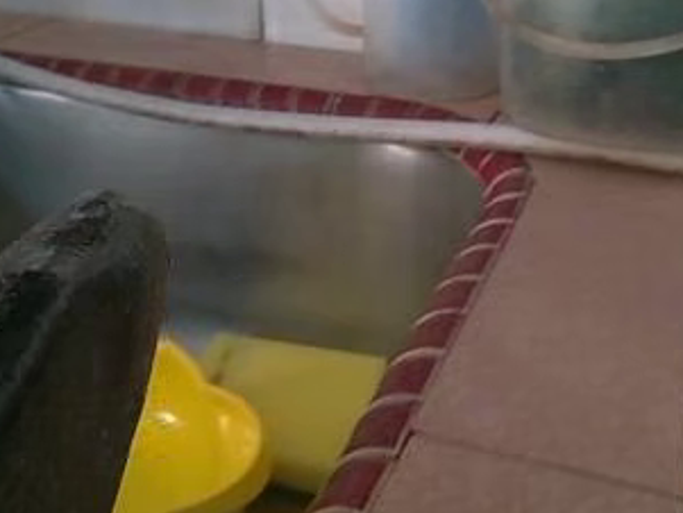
| depth of pixel column 114, row 171 | 0.455 m. |
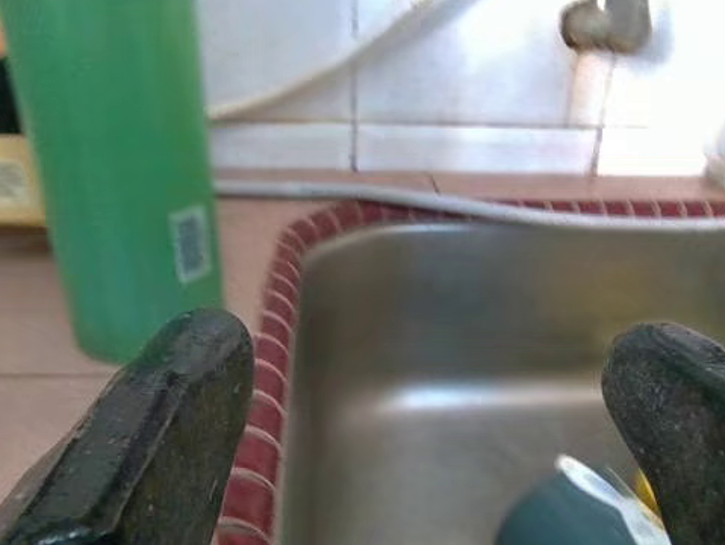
| depth of pixel column 424, row 467 | 0.405 m. |
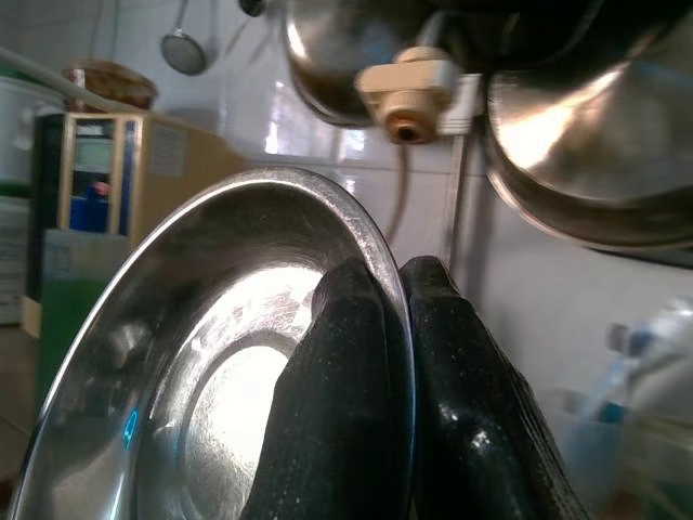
| depth of pixel column 641, row 362 | 0.325 m. |
